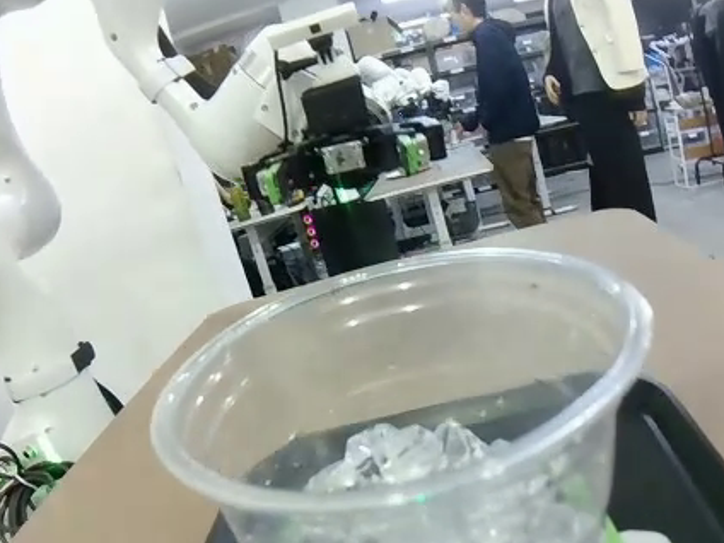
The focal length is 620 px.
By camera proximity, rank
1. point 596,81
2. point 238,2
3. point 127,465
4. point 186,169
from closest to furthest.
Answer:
point 127,465 < point 186,169 < point 596,81 < point 238,2

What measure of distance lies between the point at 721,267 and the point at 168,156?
147.9 cm

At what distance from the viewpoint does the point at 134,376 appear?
1.847m

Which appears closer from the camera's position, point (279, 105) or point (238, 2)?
point (279, 105)

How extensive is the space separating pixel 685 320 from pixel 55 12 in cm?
179.7

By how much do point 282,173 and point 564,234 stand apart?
0.422 m

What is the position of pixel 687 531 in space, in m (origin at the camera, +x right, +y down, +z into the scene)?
(0.141, 0.113, 0.224)

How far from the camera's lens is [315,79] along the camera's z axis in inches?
20.14

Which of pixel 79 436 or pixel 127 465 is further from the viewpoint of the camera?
pixel 79 436

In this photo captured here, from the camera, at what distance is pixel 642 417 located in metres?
0.315

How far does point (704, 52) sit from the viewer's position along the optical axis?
3665 millimetres

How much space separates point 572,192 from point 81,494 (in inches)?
197.24

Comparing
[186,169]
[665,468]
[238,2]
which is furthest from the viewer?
[238,2]

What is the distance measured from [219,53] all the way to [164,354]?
13.969 feet

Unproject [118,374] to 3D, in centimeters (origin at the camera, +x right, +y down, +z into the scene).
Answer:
(-78.2, 32.2, 184.4)

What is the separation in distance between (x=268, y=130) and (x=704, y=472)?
47.0 cm

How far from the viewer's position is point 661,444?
28.7 centimetres

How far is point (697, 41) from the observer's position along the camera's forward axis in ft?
12.100

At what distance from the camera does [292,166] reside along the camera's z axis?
1.434ft

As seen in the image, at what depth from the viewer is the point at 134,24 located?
0.584m

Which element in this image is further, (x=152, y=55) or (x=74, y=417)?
(x=74, y=417)

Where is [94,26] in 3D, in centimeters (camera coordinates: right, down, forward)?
(-76.7, -70.4, 155.3)

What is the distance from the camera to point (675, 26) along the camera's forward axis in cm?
546.8
